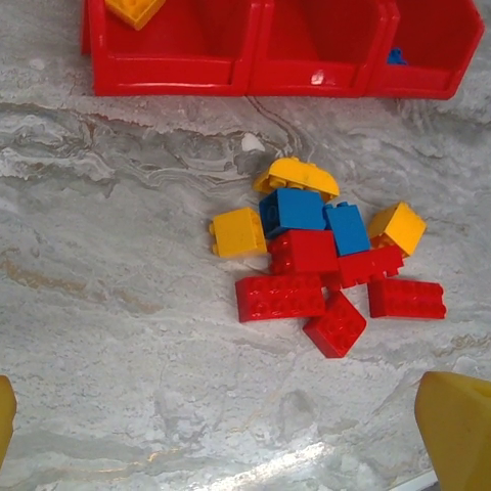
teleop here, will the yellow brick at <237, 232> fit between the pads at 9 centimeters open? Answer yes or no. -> yes
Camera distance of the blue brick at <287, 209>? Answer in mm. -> About 302 millimeters.
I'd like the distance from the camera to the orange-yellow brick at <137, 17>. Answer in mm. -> Looks like 313 millimeters.
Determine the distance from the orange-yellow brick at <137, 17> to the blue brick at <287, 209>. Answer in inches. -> Straight line: 7.5 inches.
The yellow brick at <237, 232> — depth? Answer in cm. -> I'd say 29.3 centimeters.
